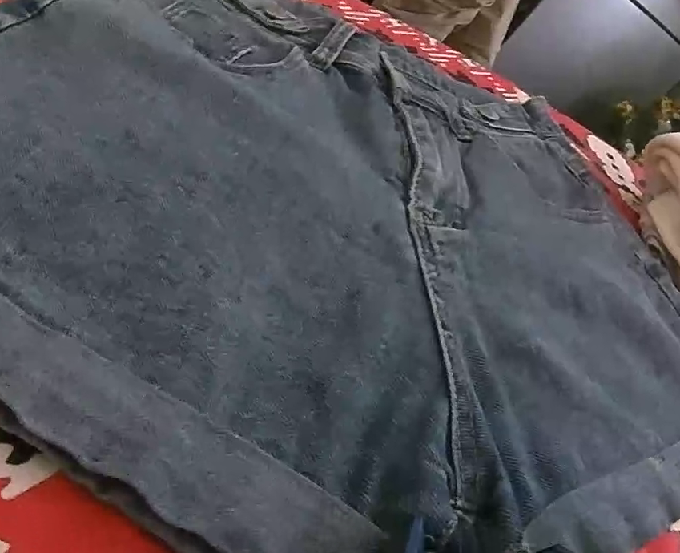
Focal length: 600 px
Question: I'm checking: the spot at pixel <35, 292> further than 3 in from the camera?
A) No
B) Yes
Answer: B

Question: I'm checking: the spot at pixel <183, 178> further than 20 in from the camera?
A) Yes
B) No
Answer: B

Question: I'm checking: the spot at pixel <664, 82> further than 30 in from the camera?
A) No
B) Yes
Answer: B

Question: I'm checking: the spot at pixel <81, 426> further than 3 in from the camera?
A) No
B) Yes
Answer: B

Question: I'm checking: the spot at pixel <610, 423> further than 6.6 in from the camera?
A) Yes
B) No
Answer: A

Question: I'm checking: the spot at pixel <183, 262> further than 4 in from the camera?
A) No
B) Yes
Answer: B

